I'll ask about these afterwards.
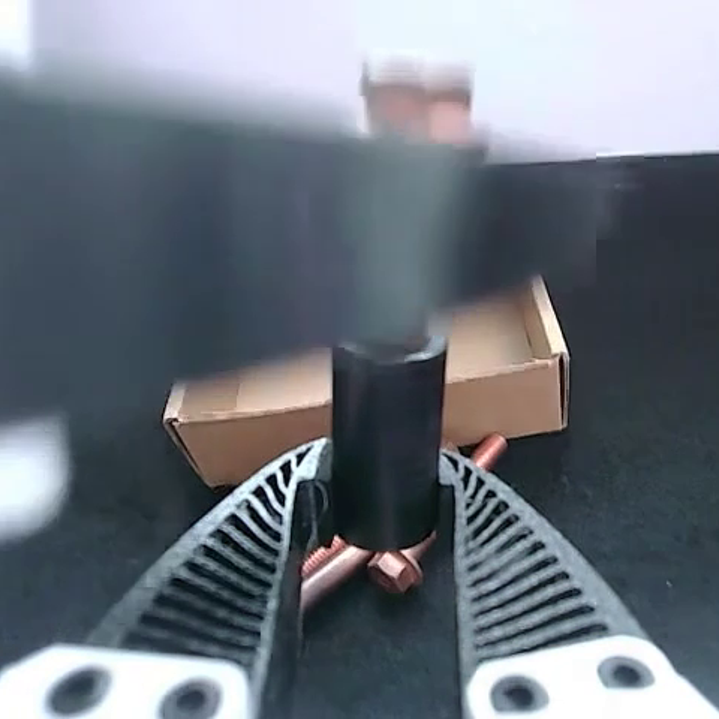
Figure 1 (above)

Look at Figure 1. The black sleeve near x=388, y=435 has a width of two centimetres.
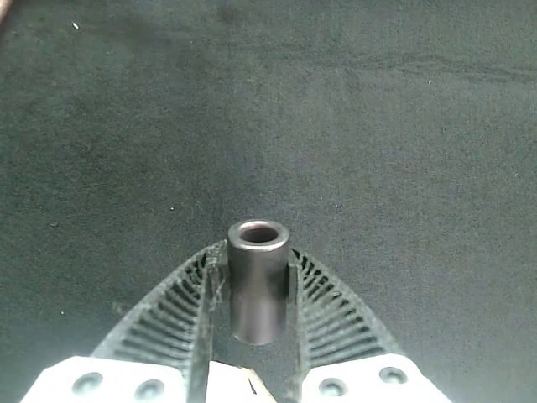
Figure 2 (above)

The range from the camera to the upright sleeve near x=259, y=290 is twelve centimetres.
